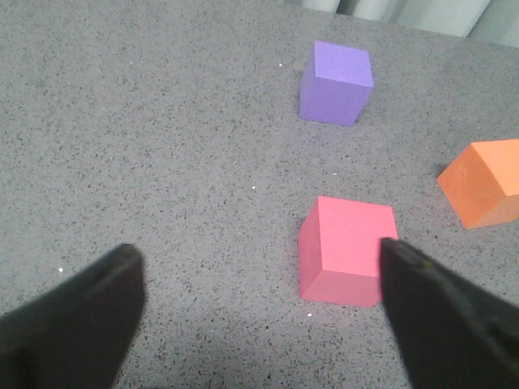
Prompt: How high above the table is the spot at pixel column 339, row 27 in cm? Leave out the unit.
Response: 0.0

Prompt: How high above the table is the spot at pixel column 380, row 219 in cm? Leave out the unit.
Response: 6.0

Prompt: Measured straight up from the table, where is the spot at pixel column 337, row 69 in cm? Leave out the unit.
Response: 5.9

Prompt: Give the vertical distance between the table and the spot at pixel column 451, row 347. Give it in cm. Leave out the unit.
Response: 22.6

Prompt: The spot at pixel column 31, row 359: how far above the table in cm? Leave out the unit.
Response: 22.7

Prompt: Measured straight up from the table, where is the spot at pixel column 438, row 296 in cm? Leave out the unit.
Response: 22.7

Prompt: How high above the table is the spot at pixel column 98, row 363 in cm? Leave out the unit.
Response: 20.7

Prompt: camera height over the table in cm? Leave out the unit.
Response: 30.1

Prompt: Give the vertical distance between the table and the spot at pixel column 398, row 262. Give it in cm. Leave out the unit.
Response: 21.6

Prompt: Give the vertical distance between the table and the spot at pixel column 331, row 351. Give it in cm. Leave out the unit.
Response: 0.0

